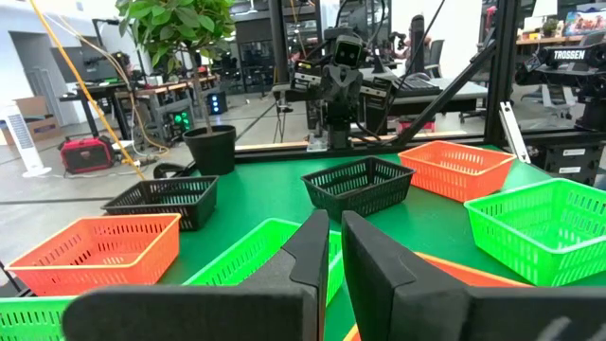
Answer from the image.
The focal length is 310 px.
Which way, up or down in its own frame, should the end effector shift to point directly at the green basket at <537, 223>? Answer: down
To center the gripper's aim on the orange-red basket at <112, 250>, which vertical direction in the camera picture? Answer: down
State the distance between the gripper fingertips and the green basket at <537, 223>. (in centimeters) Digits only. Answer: 41.4
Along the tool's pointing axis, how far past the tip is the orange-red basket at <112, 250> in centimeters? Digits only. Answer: 27.2
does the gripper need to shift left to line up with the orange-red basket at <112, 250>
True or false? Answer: true
